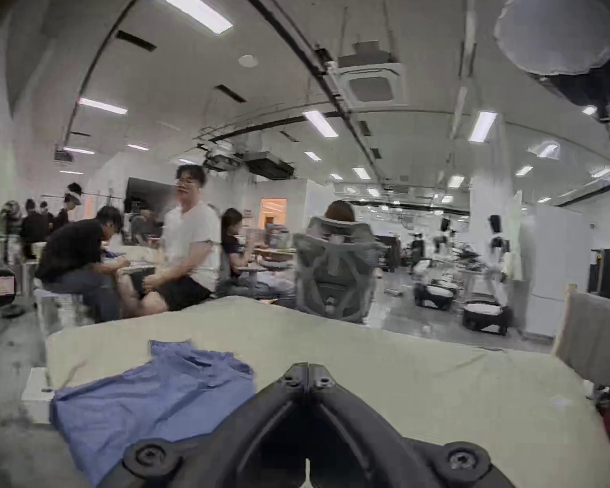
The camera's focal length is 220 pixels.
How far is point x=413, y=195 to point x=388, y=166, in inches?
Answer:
56.7 in
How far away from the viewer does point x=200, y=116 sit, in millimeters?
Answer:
5525 mm
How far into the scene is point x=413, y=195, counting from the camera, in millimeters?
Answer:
7113 mm
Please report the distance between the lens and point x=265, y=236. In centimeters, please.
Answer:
269.1 cm
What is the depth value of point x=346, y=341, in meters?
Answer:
0.873 m
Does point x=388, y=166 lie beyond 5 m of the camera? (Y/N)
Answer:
Y
